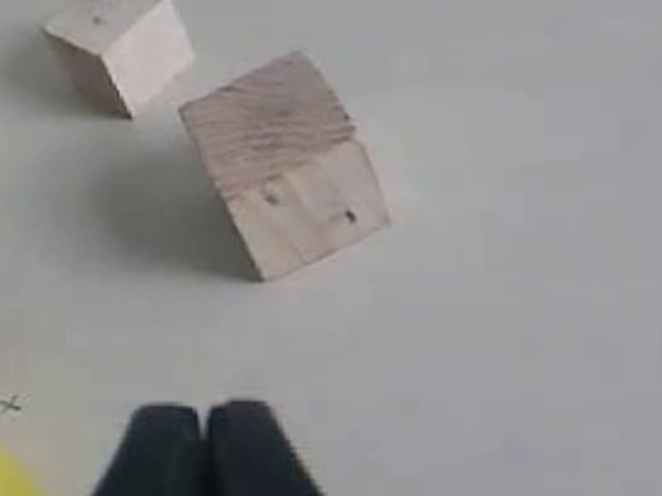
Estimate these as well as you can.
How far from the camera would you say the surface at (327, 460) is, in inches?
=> approximately 14.9 in
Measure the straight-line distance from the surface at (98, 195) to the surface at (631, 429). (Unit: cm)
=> approximately 21.5 cm
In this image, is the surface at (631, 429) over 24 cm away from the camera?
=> yes
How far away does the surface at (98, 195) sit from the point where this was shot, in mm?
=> approximately 464 mm
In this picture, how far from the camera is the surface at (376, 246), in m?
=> approximately 0.421 m
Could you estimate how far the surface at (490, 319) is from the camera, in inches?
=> approximately 15.5 in
